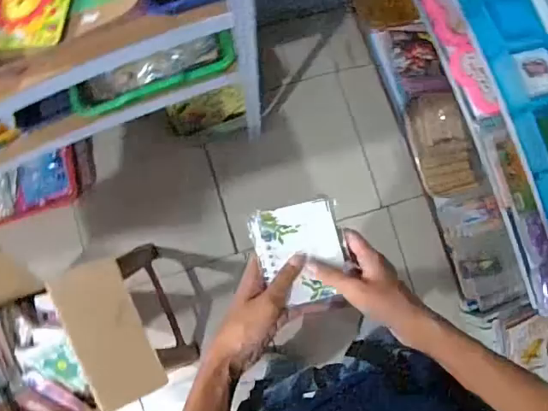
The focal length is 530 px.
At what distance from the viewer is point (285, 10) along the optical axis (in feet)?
4.670

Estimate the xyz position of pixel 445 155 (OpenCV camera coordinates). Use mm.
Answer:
(423, -132, 1266)

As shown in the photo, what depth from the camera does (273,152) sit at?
1.387 meters

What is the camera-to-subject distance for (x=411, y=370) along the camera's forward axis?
0.468 m

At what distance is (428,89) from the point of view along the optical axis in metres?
1.282

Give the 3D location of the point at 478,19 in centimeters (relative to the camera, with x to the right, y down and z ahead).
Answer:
(33.0, -32.2, 79.6)

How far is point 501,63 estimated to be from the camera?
0.788 meters

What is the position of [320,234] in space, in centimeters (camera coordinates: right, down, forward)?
(4.7, 3.0, 54.1)

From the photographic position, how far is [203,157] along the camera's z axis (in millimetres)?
1376

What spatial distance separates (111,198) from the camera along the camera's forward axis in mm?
1373

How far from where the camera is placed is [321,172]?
137.8cm

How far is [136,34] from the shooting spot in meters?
0.690
